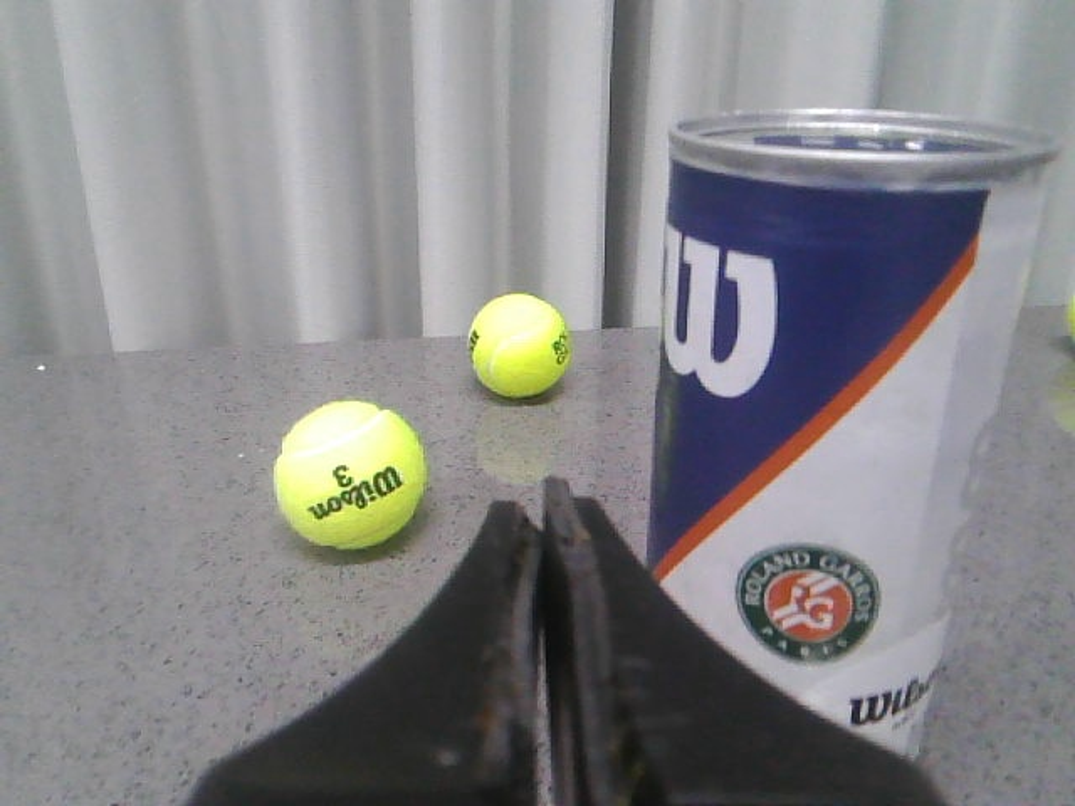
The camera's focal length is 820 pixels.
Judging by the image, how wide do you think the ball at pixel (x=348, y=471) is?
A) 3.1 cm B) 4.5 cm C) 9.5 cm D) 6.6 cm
D
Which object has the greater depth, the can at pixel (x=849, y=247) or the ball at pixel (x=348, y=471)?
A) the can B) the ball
B
